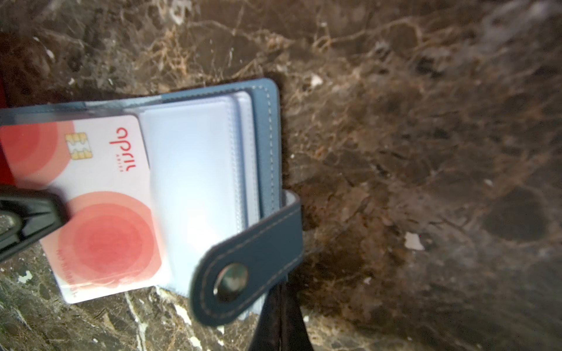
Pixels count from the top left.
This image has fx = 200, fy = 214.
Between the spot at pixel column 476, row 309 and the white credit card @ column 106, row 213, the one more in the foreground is the spot at pixel column 476, row 309.
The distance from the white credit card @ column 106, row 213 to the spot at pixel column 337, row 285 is 11.7cm.
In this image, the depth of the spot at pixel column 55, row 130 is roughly 8.8cm.
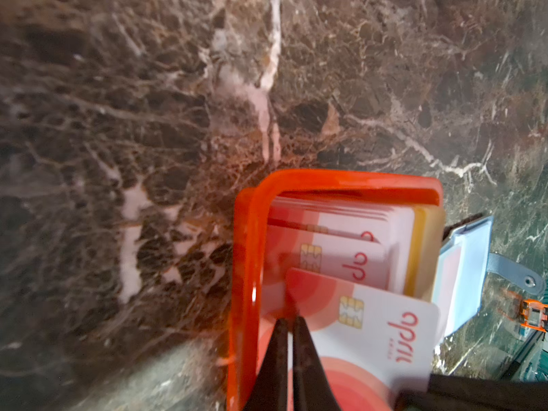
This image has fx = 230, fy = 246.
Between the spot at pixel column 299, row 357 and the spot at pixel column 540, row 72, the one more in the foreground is the spot at pixel column 299, row 357.
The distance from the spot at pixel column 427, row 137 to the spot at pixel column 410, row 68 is 4.7cm.
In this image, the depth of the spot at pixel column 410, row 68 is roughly 13.6cm.
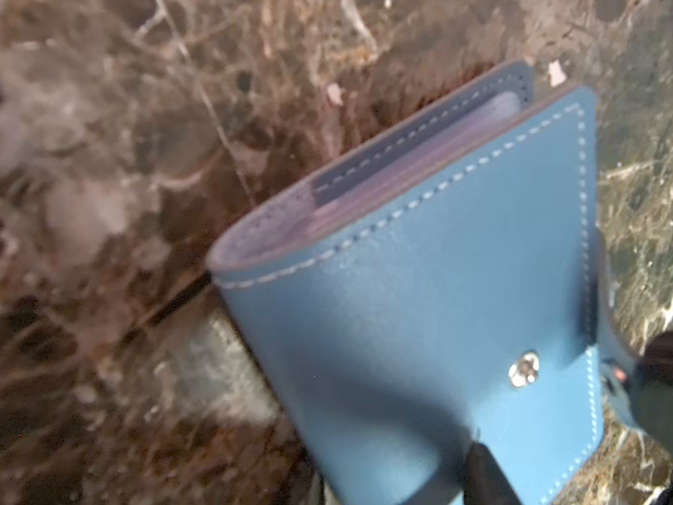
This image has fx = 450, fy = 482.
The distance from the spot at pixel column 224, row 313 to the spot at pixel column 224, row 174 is 2.3cm.
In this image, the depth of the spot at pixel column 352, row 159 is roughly 8.2cm.
